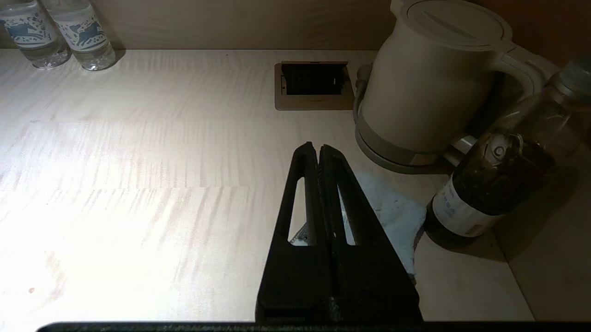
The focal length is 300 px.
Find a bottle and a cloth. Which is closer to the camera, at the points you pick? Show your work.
Bottle: pixel (508, 166), depth ≈ 24.2 cm
Cloth: pixel (401, 213), depth ≈ 35.1 cm
Depths: 24.2 < 35.1
Closer to the camera: bottle
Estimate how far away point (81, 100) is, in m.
0.491
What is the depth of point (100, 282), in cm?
32.1
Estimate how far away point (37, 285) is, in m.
0.316
